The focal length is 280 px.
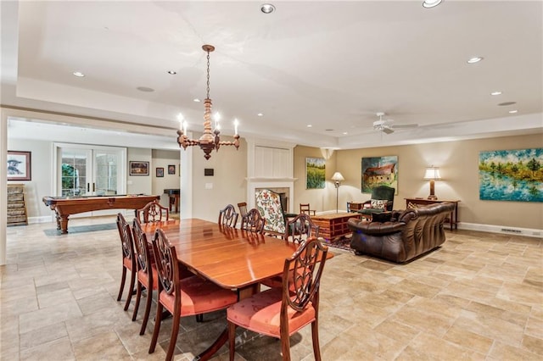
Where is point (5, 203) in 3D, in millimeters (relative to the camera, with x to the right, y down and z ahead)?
(-3948, 346, 4094)

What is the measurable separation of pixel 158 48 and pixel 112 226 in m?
6.16

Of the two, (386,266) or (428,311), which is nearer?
(428,311)

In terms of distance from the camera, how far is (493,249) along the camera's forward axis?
5.10m

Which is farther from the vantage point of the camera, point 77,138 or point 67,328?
point 77,138

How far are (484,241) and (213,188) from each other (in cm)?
589

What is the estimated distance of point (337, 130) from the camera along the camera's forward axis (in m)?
7.55

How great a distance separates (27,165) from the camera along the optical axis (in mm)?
8039

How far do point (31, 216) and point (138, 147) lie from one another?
3.63 metres

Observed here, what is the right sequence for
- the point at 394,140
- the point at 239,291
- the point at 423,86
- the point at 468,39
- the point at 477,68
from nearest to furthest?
the point at 239,291
the point at 468,39
the point at 477,68
the point at 423,86
the point at 394,140

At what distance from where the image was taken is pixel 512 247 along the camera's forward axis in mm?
5277

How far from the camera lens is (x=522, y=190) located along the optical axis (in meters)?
6.35

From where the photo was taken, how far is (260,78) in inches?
141

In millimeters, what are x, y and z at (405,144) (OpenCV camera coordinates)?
(3966, -1063, 8133)

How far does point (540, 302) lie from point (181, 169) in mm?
6027

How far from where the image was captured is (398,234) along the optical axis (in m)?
4.18

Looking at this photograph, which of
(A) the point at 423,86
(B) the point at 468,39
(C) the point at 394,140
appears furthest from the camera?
(C) the point at 394,140

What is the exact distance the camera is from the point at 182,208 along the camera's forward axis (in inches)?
243

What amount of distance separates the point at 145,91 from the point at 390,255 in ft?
14.8

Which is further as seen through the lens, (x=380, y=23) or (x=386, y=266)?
(x=386, y=266)

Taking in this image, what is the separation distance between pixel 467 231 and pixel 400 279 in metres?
4.46

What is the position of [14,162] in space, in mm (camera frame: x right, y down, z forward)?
(-7332, -521, 7879)

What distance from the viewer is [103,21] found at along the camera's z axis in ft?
7.52
